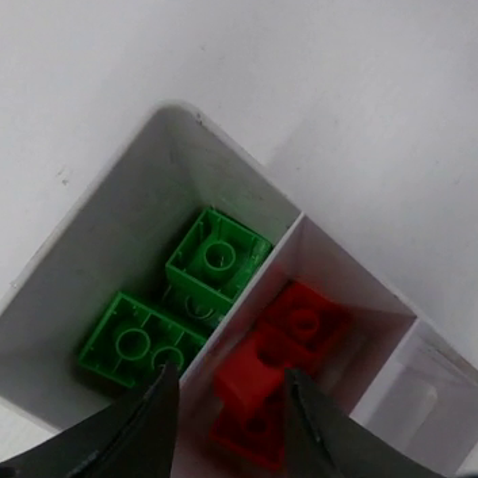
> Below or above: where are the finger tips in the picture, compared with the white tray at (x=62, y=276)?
below
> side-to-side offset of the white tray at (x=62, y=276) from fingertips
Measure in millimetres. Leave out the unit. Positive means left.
+49
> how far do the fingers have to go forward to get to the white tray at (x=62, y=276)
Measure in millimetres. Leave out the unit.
25
